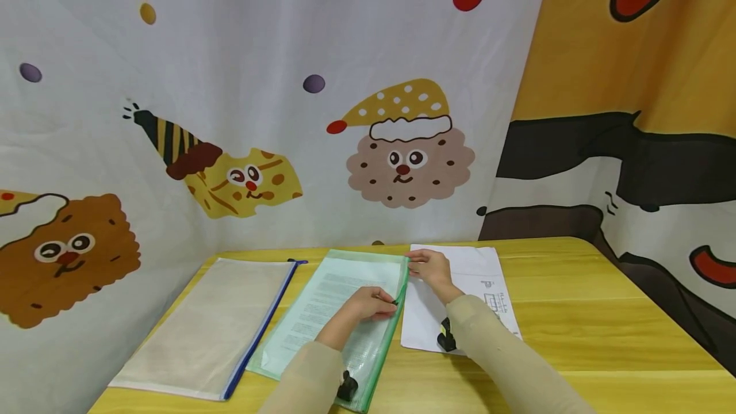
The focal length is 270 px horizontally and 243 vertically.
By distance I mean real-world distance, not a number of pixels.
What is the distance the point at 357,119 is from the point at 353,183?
158 mm

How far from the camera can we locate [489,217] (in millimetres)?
679

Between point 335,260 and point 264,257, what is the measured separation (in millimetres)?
231

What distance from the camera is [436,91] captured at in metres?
0.475

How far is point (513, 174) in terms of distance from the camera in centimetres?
59.5

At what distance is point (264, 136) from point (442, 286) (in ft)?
1.521

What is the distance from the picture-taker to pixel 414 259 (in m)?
0.604

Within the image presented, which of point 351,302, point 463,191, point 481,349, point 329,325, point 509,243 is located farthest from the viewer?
point 509,243

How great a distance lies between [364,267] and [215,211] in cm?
39.3

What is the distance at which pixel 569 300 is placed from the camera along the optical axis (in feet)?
1.791

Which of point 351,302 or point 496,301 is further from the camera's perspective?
point 496,301

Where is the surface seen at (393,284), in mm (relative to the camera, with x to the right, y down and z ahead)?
(61, 189, 597)

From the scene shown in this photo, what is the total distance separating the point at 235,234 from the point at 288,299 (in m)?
0.255

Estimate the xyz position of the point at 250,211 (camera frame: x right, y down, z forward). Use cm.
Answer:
(-28.3, 1.1, 66.2)

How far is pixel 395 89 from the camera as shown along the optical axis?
47.1 centimetres

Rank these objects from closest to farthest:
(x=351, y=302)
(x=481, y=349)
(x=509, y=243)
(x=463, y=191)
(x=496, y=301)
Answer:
(x=481, y=349)
(x=351, y=302)
(x=496, y=301)
(x=463, y=191)
(x=509, y=243)

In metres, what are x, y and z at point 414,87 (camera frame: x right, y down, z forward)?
(0.086, -0.231, 0.471)

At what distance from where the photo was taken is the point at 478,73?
45.6 cm

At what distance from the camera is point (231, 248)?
2.497ft

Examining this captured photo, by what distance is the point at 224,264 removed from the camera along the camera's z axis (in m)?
0.700

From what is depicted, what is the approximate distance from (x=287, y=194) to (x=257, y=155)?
11.6 centimetres

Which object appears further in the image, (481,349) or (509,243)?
(509,243)
